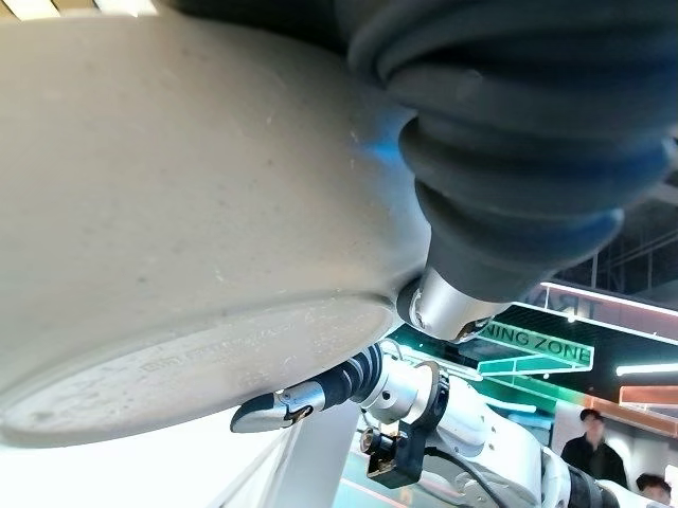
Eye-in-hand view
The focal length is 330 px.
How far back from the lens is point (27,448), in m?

0.126m

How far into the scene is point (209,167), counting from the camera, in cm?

7.8cm

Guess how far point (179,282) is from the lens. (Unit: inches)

3.8in

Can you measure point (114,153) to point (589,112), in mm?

88mm

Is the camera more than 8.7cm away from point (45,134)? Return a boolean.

false

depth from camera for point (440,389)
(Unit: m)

0.333m

